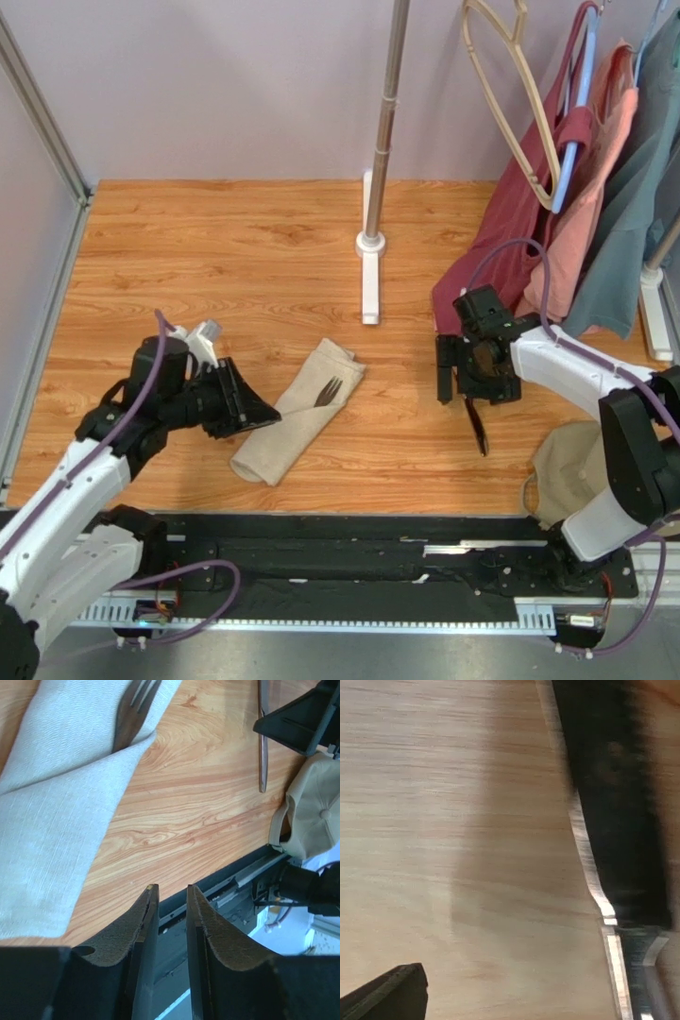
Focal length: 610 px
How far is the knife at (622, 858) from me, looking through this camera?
about 14.4cm
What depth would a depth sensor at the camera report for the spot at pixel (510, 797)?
about 14.7cm
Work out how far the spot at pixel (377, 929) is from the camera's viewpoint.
about 17.2cm
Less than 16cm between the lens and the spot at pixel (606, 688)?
yes
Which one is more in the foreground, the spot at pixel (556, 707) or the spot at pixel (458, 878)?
the spot at pixel (556, 707)
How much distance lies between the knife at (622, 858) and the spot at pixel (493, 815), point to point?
about 3.3cm
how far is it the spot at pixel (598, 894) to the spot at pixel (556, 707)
about 4.6cm
